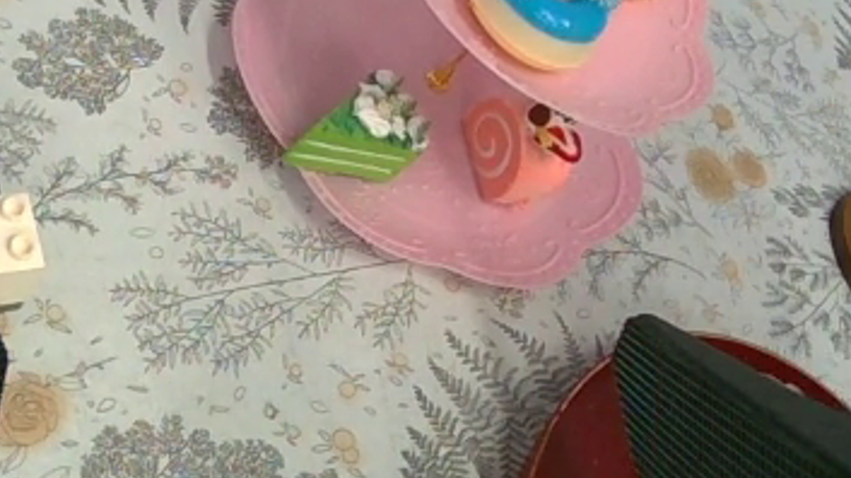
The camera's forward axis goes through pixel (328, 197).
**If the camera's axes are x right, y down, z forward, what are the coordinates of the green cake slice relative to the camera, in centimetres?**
(2.0, -2.9, 49.7)

